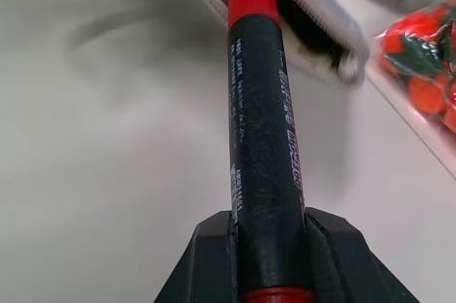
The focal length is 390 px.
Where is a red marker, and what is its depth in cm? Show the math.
Location: (265, 176)
Endpoints: (230, 154), (297, 148)
Span in the image = √((297 − 230)² + (154 − 148)²) = 67 px
True span ≈ 1.7 cm
Distance from the camera = focal length × true span ÷ span in the image = 390 × 1.7 ÷ 67 = 9.9 cm
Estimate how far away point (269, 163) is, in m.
0.09
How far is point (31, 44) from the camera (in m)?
0.16
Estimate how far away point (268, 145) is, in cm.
9.7
